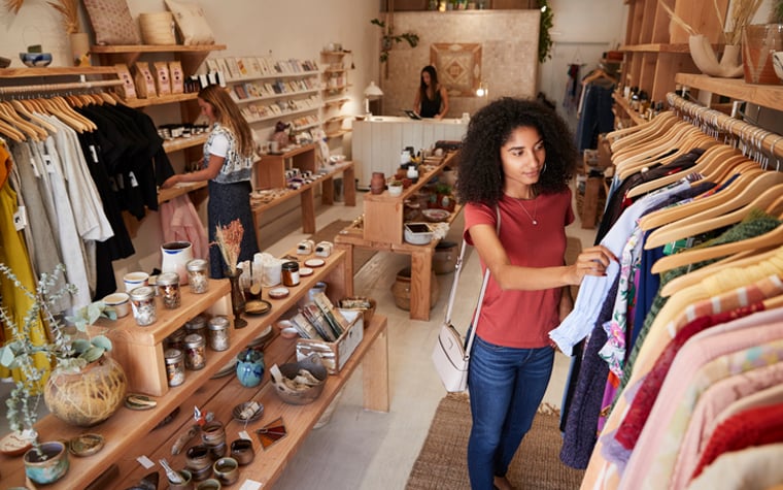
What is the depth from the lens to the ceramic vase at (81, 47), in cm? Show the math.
Opposite edges: (78, 32), (82, 66)
Physical size parallel to the image plane ~ 23.3 cm
Apparent size = sqrt((82 - 78)**2 + (66 - 32)**2) = 34 px
Focal length ~ 550 px
Distance from the camera = focal length * physical size / apparent size = 550 * 23.3 / 34 = 376.9 cm
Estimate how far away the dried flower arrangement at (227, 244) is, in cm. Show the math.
Opposite edges: (236, 219), (227, 276)
Physical size parallel to the image plane ~ 23.3 cm
Apparent size = sqrt((236 - 227)**2 + (276 - 219)**2) = 58 px
Distance from the camera = focal length * physical size / apparent size = 550 * 23.3 / 58 = 220.9 cm
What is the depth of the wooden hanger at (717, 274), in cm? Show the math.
Opposite edges: (661, 295), (782, 260)
Physical size parallel to the image plane ~ 22.1 cm
Apparent size = sqrt((782 - 661)**2 + (295 - 260)**2) = 126 px
Distance from the camera = focal length * physical size / apparent size = 550 * 22.1 / 126 = 96.5 cm
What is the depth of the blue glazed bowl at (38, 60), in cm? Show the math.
Opposite edges: (20, 59), (52, 59)
Physical size parallel to the image plane ~ 18.8 cm
Apparent size = 52 - 20 = 32 px
Distance from the camera = focal length * physical size / apparent size = 550 * 18.8 / 32 = 323.1 cm
